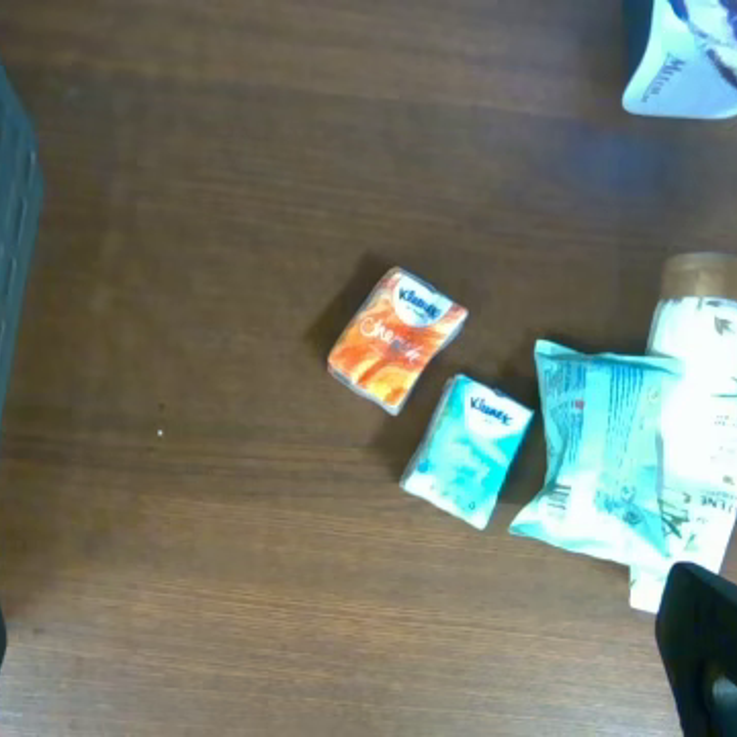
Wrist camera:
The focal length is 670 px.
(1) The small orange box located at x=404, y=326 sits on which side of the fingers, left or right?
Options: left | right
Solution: right
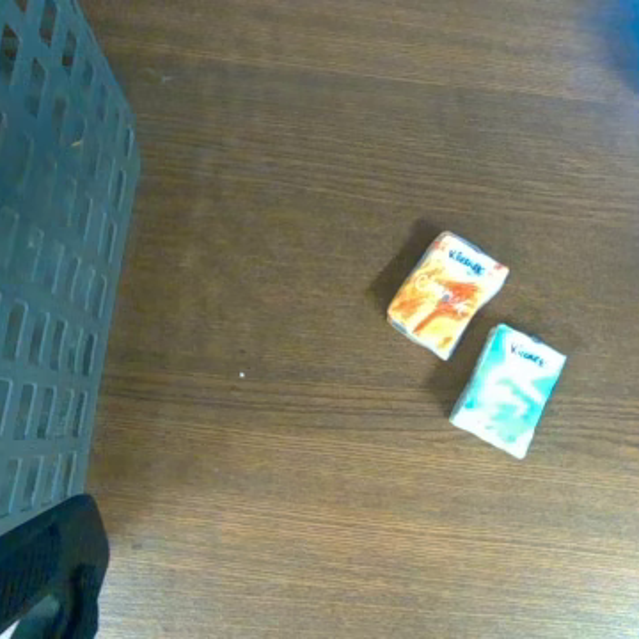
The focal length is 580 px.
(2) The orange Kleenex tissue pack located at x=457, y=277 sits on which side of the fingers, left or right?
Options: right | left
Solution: right
